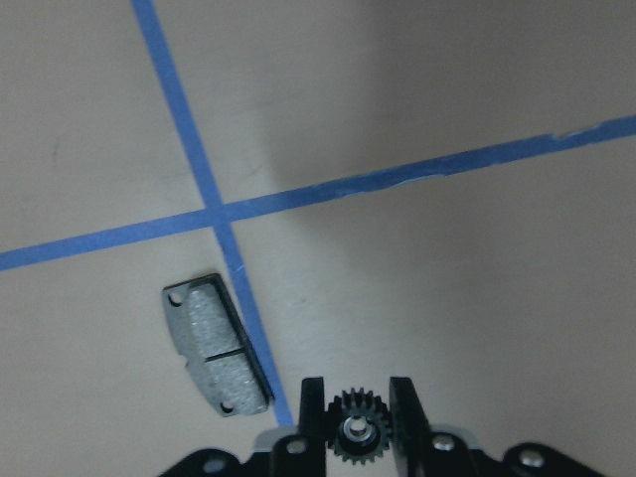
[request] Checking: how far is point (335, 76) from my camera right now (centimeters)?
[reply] ~22 cm.
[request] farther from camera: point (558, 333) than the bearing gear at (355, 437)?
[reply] Yes.
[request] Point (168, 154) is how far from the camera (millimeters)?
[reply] ~237 mm.
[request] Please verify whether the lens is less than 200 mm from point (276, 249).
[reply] No.
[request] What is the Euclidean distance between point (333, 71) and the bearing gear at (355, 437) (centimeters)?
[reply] ~16 cm.
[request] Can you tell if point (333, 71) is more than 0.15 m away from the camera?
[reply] Yes.
